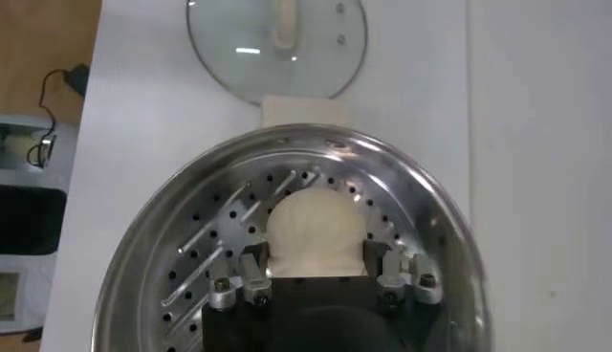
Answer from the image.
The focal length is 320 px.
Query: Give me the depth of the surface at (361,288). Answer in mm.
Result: 158 millimetres
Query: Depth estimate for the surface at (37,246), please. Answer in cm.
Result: 79.4 centimetres
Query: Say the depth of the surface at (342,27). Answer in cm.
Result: 51.5 centimetres
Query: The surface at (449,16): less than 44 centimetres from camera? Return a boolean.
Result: false
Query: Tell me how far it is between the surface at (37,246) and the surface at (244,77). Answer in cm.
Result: 74.6 centimetres
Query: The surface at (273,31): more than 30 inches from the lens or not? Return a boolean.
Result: false
